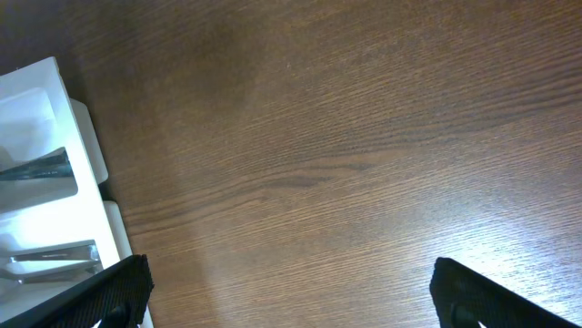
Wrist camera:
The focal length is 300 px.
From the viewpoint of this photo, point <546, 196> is 23.8 cm away.
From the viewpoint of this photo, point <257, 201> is 27.9 cm away.
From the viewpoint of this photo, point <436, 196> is 25.2 cm away.
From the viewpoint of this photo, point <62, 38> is 29.5 cm away.
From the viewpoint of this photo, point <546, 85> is 23.1 cm away.
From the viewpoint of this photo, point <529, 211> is 24.1 cm away.
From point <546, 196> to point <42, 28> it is 49.3 cm.
